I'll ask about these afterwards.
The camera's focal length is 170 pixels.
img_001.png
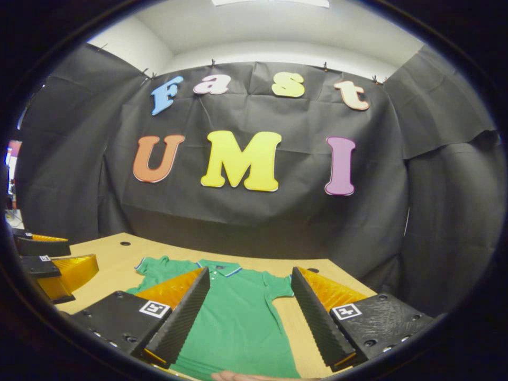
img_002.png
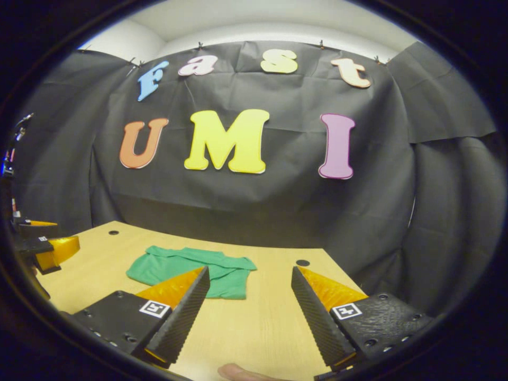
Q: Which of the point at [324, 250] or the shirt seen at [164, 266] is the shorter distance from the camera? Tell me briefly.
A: the shirt seen at [164, 266]
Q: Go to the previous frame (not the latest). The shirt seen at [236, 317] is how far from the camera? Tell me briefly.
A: About 0.288 m.
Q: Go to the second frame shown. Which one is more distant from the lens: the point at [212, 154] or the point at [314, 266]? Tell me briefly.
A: the point at [212, 154]
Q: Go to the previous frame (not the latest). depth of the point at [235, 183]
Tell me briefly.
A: Maybe 0.741 m.
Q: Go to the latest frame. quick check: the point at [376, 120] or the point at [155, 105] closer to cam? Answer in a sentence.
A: The point at [376, 120] is nearer.
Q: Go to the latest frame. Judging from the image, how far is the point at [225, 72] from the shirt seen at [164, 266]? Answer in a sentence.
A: It's about 1.018 m.
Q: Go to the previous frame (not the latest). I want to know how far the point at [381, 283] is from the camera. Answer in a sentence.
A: The camera is 0.554 m from the point at [381, 283].
